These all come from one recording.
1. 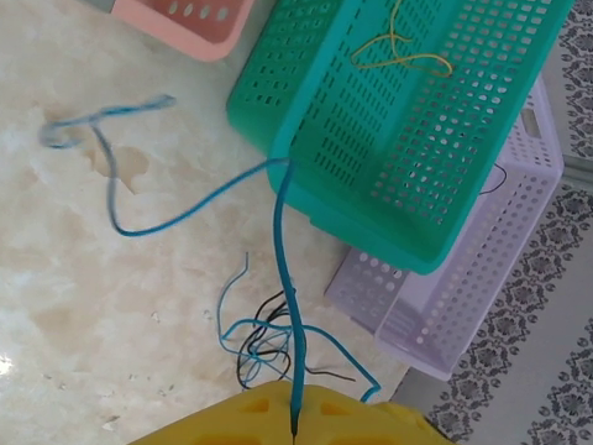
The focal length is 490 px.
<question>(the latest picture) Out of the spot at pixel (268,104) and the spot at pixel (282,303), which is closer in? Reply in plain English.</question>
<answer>That would be the spot at pixel (268,104).</answer>
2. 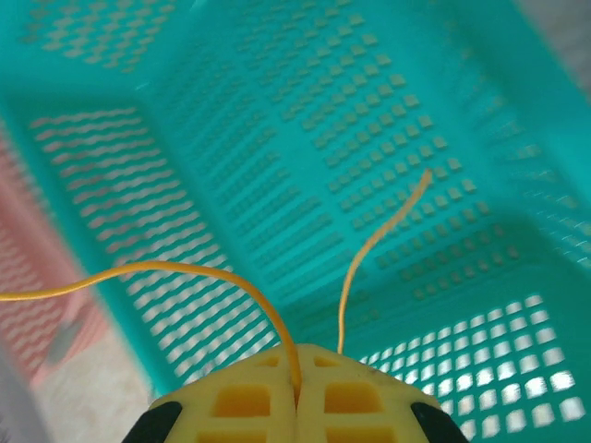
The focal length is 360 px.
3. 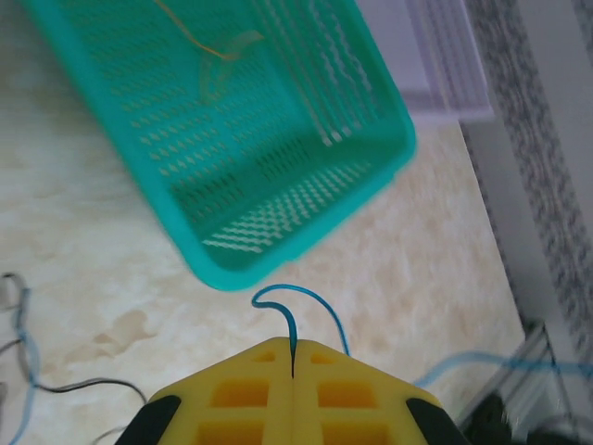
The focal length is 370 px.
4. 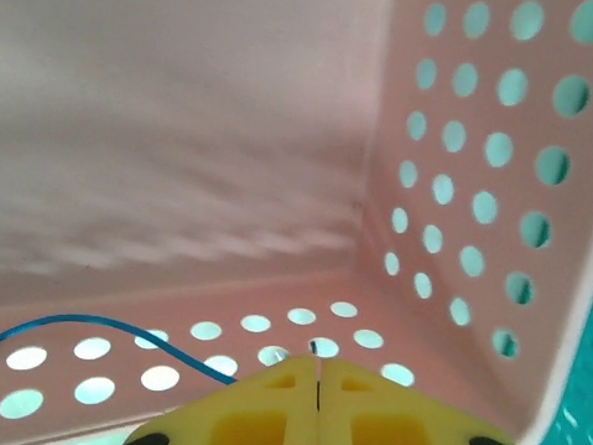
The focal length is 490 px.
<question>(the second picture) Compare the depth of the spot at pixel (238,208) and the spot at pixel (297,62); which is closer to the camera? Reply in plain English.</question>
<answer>The spot at pixel (297,62), it seems.</answer>
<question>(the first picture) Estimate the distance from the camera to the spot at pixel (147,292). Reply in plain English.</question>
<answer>Approximately 36.8 centimetres.</answer>
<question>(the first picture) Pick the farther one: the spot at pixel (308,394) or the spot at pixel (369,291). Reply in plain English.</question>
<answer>It's the spot at pixel (369,291).</answer>
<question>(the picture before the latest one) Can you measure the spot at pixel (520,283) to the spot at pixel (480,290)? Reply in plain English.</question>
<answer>It's about 17.7 centimetres.</answer>
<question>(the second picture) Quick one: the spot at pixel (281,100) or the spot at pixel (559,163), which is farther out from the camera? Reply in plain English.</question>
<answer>The spot at pixel (281,100) lies farther out.</answer>
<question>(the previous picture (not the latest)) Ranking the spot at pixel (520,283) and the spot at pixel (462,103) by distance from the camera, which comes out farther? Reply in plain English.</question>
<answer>The spot at pixel (520,283) is further.</answer>
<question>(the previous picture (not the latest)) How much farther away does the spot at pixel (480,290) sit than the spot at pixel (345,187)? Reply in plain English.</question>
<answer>26.0 centimetres.</answer>
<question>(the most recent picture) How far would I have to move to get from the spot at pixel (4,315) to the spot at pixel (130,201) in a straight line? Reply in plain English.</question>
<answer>Straight line: 4.7 centimetres.</answer>
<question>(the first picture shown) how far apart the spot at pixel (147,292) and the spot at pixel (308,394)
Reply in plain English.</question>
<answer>~30.7 centimetres</answer>
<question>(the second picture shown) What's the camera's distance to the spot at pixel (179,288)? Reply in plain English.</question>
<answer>26.6 centimetres from the camera.</answer>
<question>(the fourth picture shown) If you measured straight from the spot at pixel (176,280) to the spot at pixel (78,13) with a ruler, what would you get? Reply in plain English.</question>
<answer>Close to 8.1 centimetres.</answer>
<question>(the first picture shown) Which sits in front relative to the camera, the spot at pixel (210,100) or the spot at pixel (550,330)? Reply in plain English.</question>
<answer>The spot at pixel (210,100).</answer>
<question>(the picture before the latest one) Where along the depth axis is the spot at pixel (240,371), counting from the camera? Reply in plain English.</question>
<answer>Depth: 7.4 centimetres.</answer>
